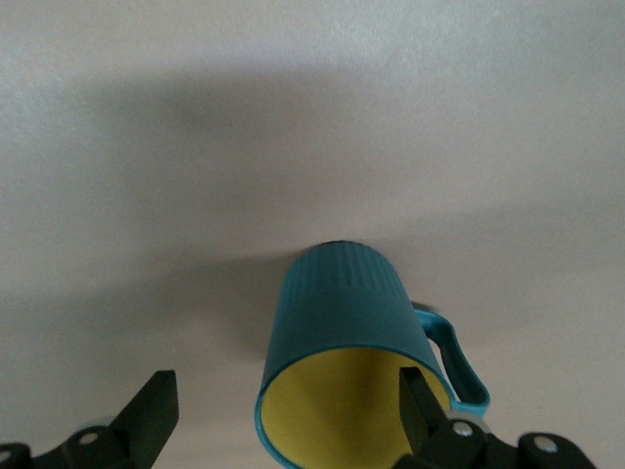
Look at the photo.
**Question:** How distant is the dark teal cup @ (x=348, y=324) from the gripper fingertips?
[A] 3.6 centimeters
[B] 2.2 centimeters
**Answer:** [A] 3.6 centimeters

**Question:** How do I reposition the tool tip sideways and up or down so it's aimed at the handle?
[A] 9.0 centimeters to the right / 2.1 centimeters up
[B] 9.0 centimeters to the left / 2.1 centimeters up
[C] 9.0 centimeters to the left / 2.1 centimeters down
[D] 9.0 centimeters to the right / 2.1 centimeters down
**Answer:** [D] 9.0 centimeters to the right / 2.1 centimeters down

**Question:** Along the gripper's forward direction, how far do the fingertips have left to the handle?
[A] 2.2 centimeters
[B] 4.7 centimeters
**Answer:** [A] 2.2 centimeters

